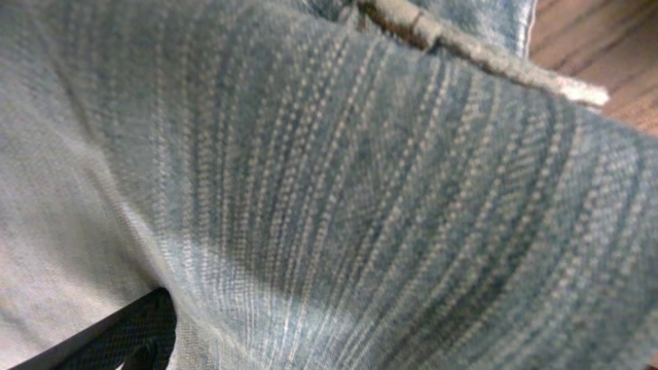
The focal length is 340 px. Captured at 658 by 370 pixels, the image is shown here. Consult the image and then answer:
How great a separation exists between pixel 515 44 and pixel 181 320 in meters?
0.114

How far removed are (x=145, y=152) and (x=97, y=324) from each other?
38 millimetres

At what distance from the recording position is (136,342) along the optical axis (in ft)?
0.251

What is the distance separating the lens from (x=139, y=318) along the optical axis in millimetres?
78

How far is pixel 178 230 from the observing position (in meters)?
0.079

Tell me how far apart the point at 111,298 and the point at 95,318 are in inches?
0.53

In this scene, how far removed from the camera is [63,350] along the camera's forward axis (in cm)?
6.1

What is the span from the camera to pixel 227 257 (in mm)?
78

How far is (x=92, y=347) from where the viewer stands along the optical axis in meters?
0.063

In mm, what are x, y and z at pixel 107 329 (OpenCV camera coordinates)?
(-46, 30, 69)

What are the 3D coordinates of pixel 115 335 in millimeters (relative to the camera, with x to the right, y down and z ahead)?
(-45, 32, 70)

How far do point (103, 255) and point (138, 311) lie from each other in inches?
1.11

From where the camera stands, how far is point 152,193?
0.076 metres

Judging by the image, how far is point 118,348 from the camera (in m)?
0.070

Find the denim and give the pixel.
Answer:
(339, 185)
